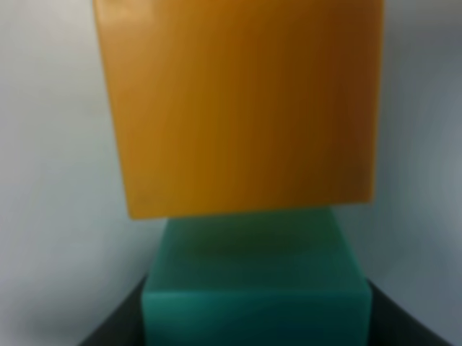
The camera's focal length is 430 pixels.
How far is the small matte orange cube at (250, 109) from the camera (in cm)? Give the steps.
Real size ≈ 4.3 cm
Endpoints: (112, 109), (377, 109)
Apparent size = 377 - 112 = 265 px
Distance from the camera = focal length · real size / apparent size = 430 · 4.3 / 265 = 7.0 cm
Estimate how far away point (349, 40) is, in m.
0.068
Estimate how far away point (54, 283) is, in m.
0.122
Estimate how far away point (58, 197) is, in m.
0.113
